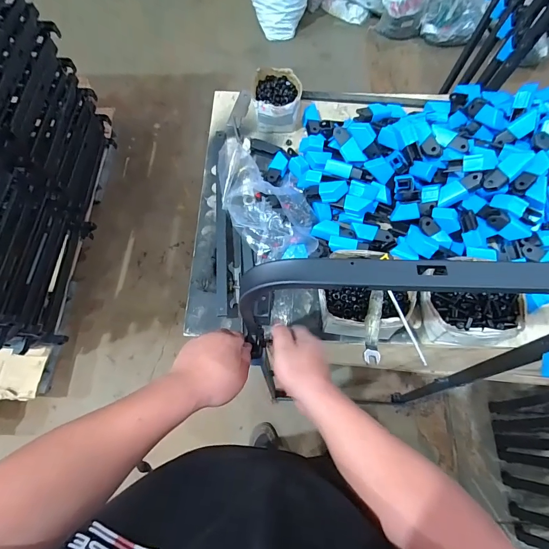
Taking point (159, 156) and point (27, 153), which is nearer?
point (27, 153)

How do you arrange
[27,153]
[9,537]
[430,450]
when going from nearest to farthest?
[9,537] < [27,153] < [430,450]

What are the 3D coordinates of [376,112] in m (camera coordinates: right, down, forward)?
(0.228, -0.361, 0.743)

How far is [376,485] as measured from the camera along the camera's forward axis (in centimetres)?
33.2

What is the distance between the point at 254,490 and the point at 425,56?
2608mm

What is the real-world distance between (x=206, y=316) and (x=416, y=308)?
0.408m

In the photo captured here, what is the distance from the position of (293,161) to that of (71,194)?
103.0cm

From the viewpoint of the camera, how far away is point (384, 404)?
1.323 meters

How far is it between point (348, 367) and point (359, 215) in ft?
2.746

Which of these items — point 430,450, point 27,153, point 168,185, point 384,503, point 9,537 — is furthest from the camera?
point 168,185

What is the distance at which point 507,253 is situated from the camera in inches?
25.43

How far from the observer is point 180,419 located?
1.235 ft

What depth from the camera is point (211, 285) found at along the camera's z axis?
0.652 m

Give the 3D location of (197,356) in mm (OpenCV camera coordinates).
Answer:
(-97, 103, 419)

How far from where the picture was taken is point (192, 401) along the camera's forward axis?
0.389 metres

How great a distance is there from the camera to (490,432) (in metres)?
1.237

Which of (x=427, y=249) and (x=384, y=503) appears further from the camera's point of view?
(x=427, y=249)

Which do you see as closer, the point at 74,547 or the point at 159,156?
the point at 74,547

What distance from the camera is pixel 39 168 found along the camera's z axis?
116.4 cm

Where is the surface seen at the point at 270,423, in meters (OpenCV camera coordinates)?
(-0.015, 0.572, 1.279)

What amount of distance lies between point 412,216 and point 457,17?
91.55 inches

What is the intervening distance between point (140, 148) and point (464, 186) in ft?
5.347

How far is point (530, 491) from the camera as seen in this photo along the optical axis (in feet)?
3.625
